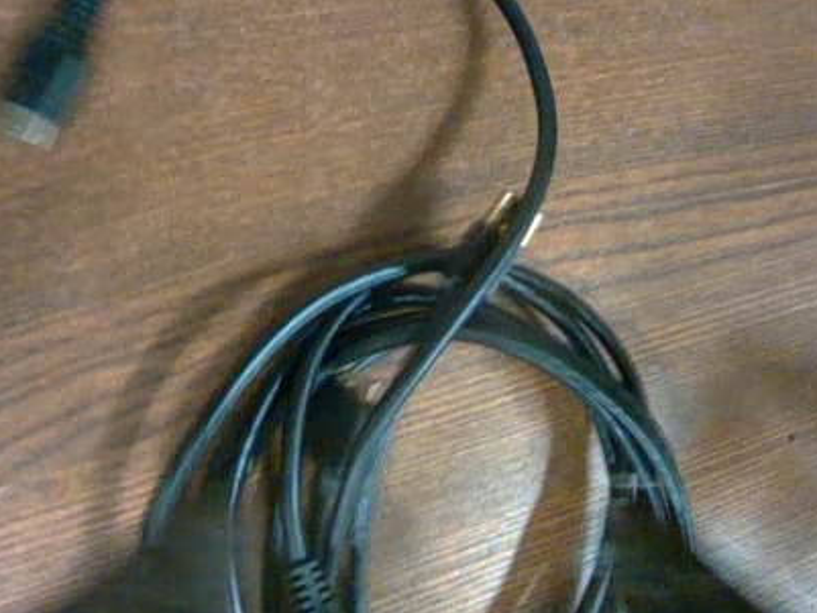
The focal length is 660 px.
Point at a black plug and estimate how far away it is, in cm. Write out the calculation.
Position in the image: (39, 92)
Edges: (28, 49), (82, 73)
Size in the image = √((82 - 28)² + (73 - 49)²) = 59 px
Physical size ≈ 1.6 cm
Distance = focal length × physical size / size in the image = 660 × 1.6 / 59 = 17.9 cm
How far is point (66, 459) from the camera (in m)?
0.171
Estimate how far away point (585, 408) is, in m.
0.212
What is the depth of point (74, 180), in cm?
17.8
